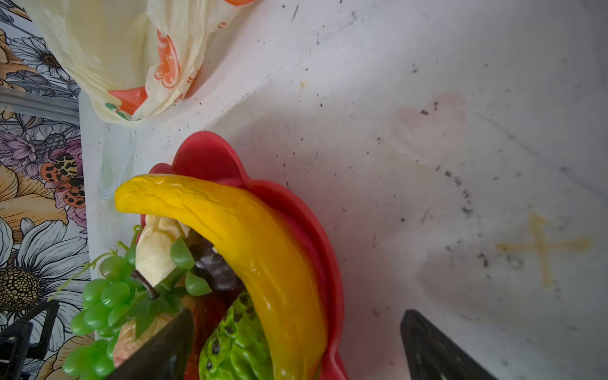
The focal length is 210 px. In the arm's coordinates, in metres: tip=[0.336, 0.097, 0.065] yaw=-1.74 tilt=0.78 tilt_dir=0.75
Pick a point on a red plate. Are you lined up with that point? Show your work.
Red plate: pixel (205, 147)
Where the gripper would land if lowered straight down: (295, 323)
Gap right in the picture ≈ -0.075 m
Gap up in the picture ≈ 0.083 m
Picture right, in the arm's axes = (cos(yaw), sin(yaw)) = (cos(-1.74), sin(-1.74)) = (-0.168, -0.986)
Picture up, in the arm's axes = (-sin(yaw), cos(yaw)) = (0.986, -0.168)
Move = gap right × picture right + gap up × picture up = -0.075 × (-0.168, -0.986) + 0.083 × (0.986, -0.168) = (0.094, 0.060) m
Target = tip + move = (0.336, 0.097) + (0.094, 0.060) = (0.430, 0.157) m
Length of the move = √(0.094² + 0.060²) = 0.112 m
Lined up (within 0.02 m)? 0.112 ≥ 0.02, so no
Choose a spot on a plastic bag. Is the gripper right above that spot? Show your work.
Plastic bag: pixel (129, 48)
Where the gripper would land if lowered straight down: (295, 323)
Gap right in the picture ≈ -0.319 m
Gap up in the picture ≈ 0.250 m
Picture right, in the arm's axes = (cos(yaw), sin(yaw)) = (cos(-1.74), sin(-1.74)) = (-0.168, -0.986)
Picture up, in the arm's axes = (-sin(yaw), cos(yaw)) = (0.986, -0.168)
Move = gap right × picture right + gap up × picture up = -0.319 × (-0.168, -0.986) + 0.250 × (0.986, -0.168) = (0.300, 0.273) m
Target = tip + move = (0.336, 0.097) + (0.300, 0.273) = (0.636, 0.370) m
Length of the move = √(0.300² + 0.273²) = 0.406 m
Lined up (within 0.02 m)? 0.406 ≥ 0.02, so no
